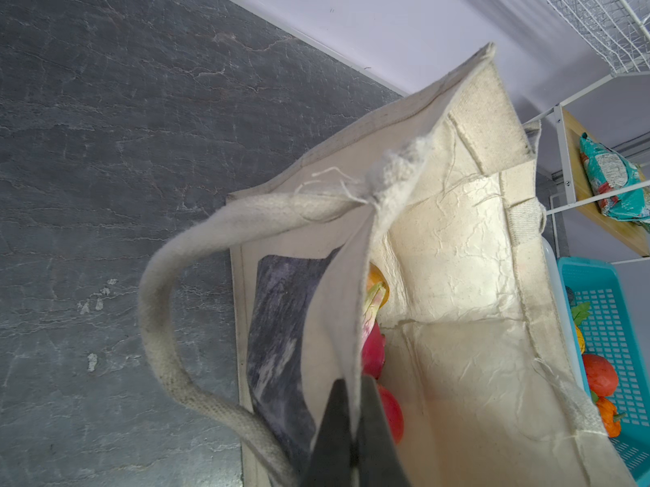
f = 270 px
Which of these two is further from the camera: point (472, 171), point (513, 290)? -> point (513, 290)
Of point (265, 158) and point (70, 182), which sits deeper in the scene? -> point (265, 158)
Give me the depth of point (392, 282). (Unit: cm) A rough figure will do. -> 34
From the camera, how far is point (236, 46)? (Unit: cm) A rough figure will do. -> 41
